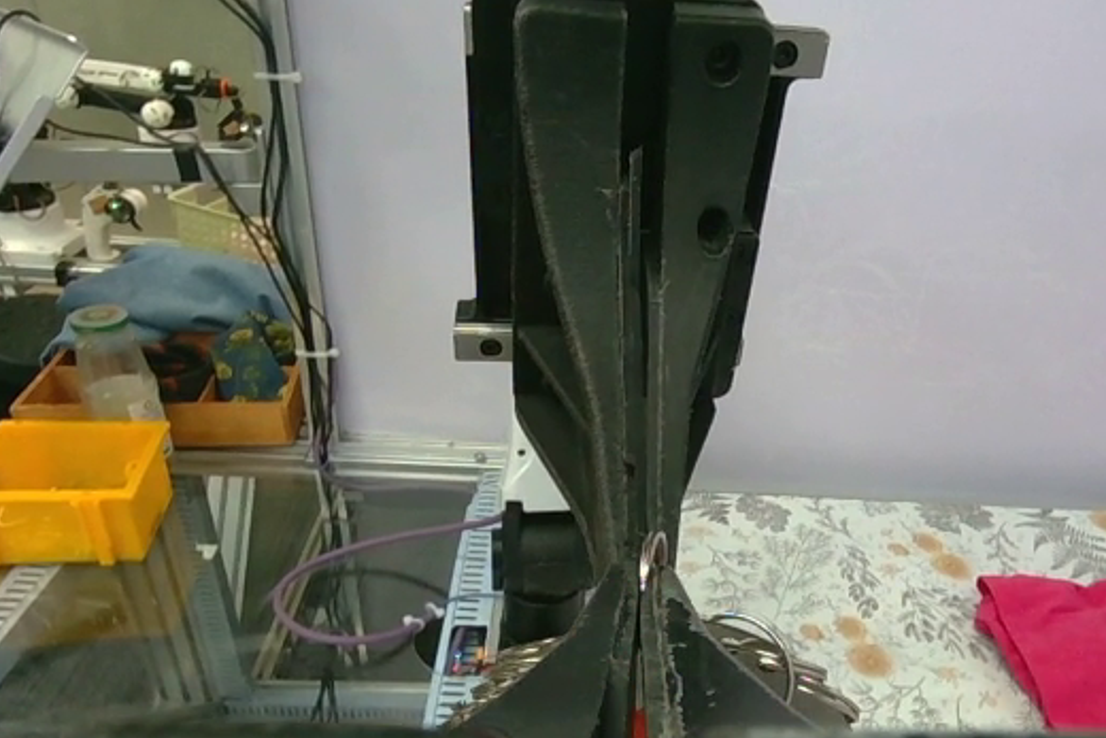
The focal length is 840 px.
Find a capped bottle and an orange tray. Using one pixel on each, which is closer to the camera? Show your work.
Capped bottle: at (103, 360), depth ≈ 75.4 cm
Orange tray: at (175, 409), depth ≈ 84.1 cm
Depths: 75.4 < 84.1
Closer: capped bottle
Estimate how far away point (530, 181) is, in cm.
16.9
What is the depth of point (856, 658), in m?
0.721
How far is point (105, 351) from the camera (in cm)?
75.0
